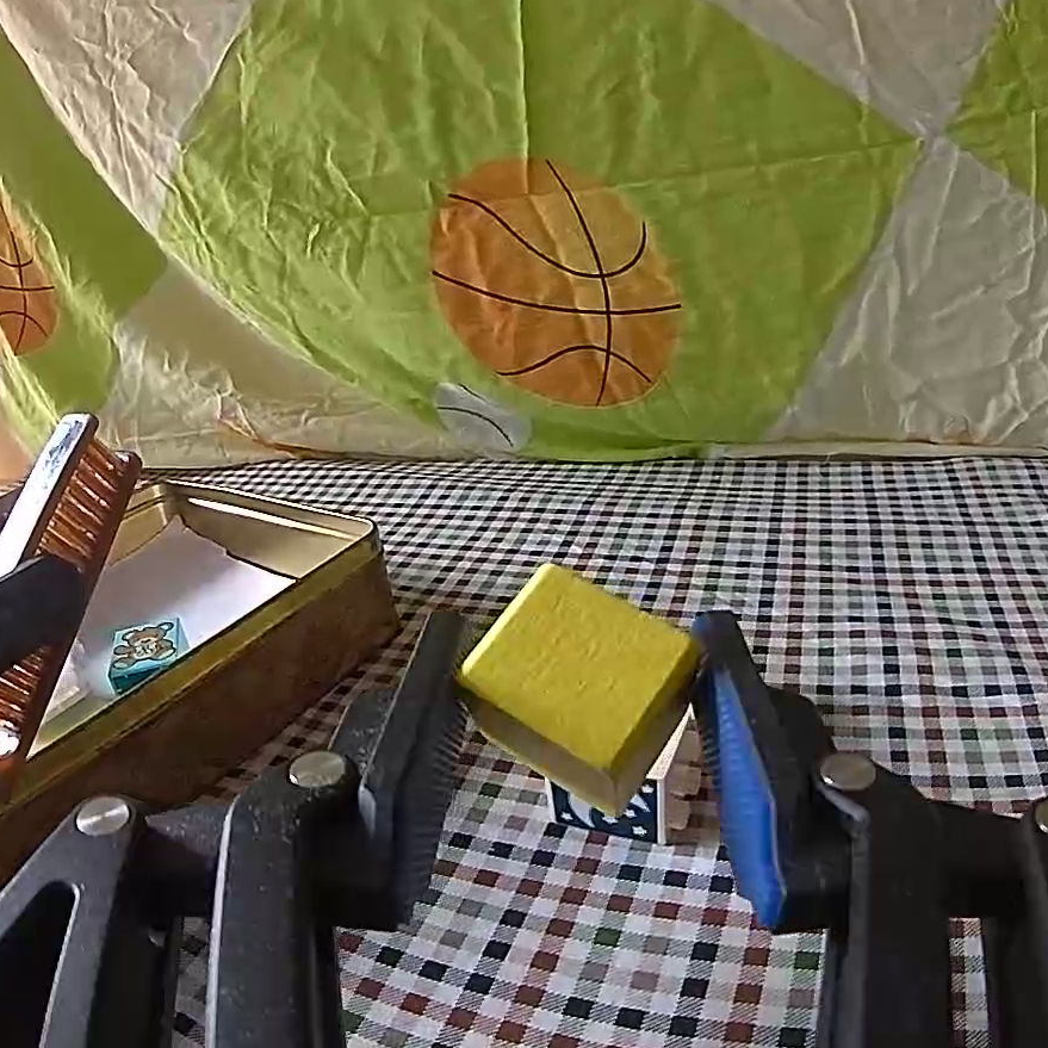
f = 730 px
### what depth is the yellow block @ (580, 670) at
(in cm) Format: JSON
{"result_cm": 9.9}

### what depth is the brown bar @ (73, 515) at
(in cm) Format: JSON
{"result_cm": 14.7}

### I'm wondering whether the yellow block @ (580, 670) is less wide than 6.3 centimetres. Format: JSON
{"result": true}

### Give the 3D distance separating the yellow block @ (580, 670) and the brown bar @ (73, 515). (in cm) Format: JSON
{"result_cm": 13.2}

